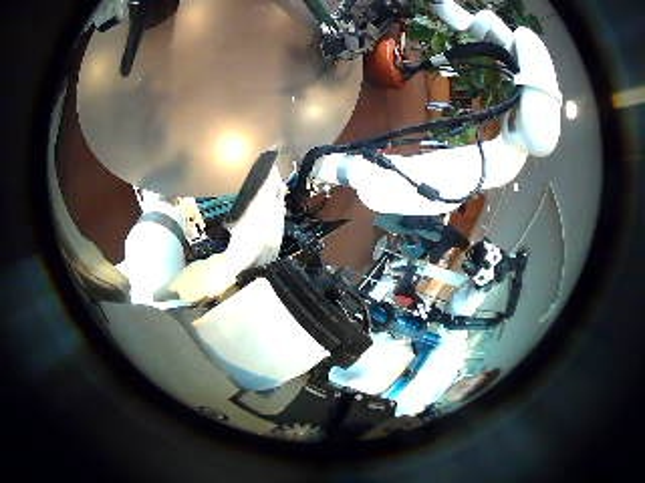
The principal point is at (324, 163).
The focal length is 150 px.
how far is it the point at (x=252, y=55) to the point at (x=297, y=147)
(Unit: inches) Looks like 9.5 inches.
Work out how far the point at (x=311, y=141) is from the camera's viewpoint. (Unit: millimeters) I'd say 406 millimeters.
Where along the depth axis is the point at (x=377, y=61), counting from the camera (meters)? Around 1.547 meters.
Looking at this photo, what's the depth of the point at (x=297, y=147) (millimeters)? 377 millimeters from the camera.
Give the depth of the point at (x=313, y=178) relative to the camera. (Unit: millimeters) Somewhere near 477 millimeters.
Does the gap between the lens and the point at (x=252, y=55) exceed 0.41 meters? No.
